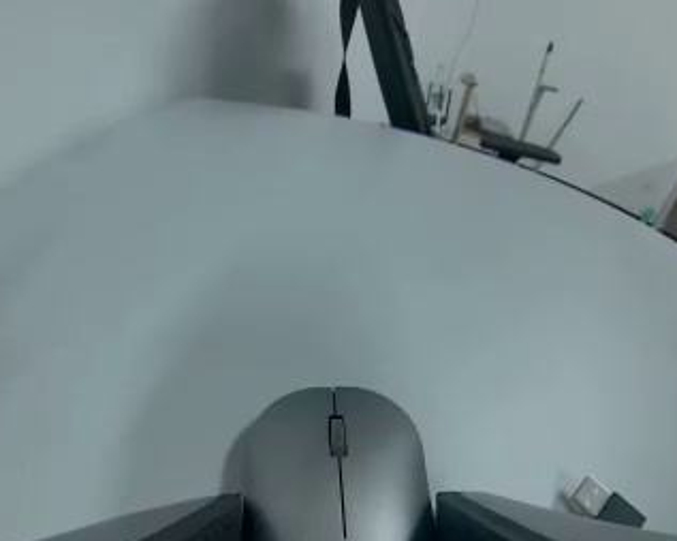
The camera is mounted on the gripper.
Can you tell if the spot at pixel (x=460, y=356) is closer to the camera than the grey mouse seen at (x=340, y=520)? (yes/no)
no

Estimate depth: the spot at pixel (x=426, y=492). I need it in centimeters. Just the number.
8.2

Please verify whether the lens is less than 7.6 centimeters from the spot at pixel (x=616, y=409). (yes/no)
no

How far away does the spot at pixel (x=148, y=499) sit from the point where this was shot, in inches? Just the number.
3.3

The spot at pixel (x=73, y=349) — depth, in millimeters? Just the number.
129

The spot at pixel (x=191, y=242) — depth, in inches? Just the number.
7.7

